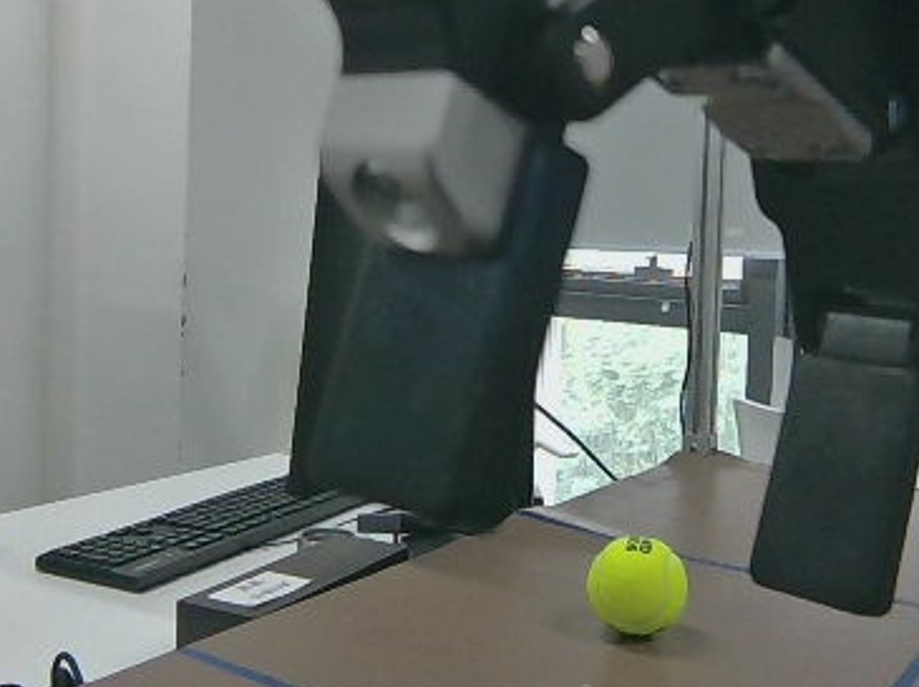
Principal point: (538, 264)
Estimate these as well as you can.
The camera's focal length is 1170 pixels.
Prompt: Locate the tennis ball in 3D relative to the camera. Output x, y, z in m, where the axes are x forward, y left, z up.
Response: [0.784, -0.065, -0.216]

